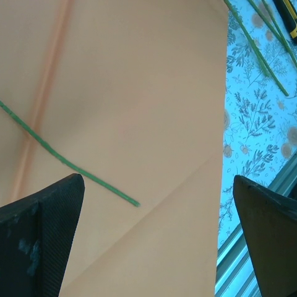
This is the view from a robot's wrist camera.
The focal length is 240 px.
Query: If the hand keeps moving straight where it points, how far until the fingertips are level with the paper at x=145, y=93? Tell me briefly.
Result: Close to 20.7 centimetres.
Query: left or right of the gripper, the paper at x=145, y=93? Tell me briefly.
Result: Left!
